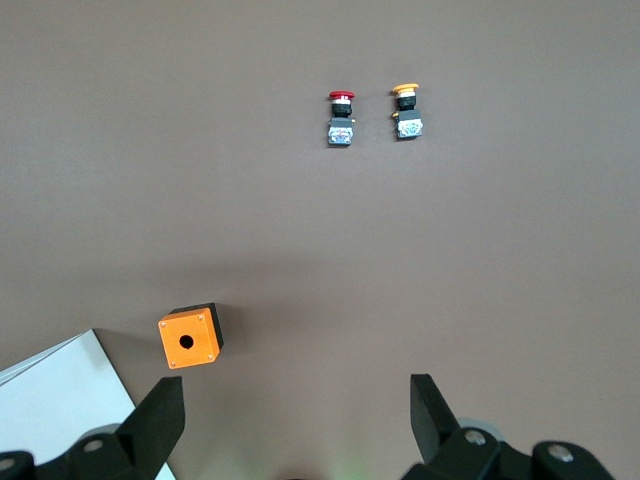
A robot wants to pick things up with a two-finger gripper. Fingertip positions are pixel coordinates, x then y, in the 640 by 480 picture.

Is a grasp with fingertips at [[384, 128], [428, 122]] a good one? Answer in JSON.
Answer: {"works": true}

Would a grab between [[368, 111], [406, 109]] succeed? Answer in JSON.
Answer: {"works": false, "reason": "finger_hits_object"}

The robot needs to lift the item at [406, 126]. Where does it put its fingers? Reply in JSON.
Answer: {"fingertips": [[385, 115], [422, 111]]}

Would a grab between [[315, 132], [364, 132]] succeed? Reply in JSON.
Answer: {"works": true}

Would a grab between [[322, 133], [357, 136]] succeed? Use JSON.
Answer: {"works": true}

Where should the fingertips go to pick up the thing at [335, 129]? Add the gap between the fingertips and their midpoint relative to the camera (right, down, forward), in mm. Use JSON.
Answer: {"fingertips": [[322, 119], [359, 120]], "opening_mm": 56, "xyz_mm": [29, -187, 596]}

